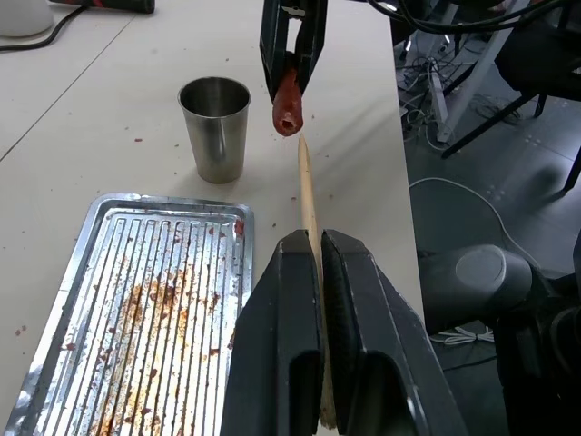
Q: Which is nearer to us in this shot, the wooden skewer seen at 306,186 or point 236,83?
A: The wooden skewer seen at 306,186
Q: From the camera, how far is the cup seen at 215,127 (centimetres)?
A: Approximately 29.2 cm
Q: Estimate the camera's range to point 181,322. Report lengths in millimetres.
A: Approximately 254 mm
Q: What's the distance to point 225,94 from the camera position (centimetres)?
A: Approximately 32.5 cm
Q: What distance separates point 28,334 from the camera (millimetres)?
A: Approximately 240 mm
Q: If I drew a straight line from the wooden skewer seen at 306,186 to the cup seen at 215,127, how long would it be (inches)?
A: Approximately 7.2 in
